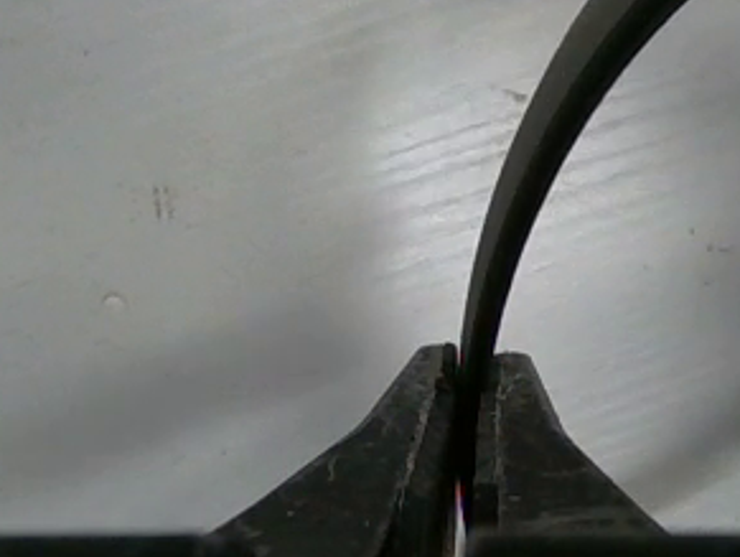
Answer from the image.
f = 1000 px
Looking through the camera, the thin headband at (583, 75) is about 10.6 cm away.
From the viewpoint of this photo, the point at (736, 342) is 21.1 cm away.
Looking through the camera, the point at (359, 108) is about 18.0 cm away.
